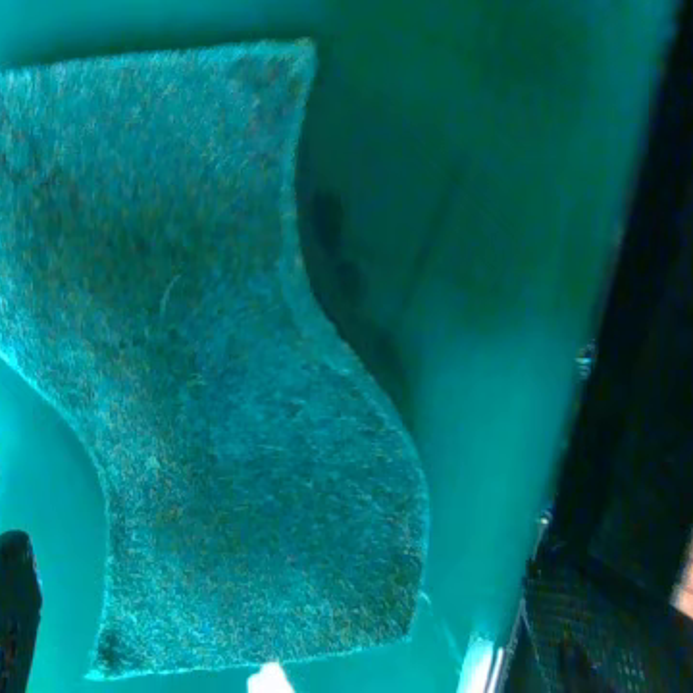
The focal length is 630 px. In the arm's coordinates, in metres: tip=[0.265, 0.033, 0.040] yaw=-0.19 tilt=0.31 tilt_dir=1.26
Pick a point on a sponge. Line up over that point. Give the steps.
Sponge: at (110, 162)
Where the gripper would land: (271, 500)
Offset right in the image ≈ -0.028 m
Offset up in the image ≈ 0.063 m
Image right, in the arm's axes = (cos(yaw), sin(yaw)) = (cos(-0.19), sin(-0.19)) = (0.982, -0.189)
Image up, in the arm's axes = (-sin(yaw), cos(yaw)) = (0.189, 0.982)
Move = offset right · image right + offset up · image up = -0.028 · (0.982, -0.189) + 0.063 · (0.189, 0.982) = (-0.016, 0.067) m
Target = tip + move = (0.265, 0.033) + (-0.016, 0.067) = (0.249, 0.100) m
Distance to move = √((-0.016)² + 0.067²) = 0.069 m
Lined up to begin with (within 0.02 m)? 0.069 ≥ 0.02, so no
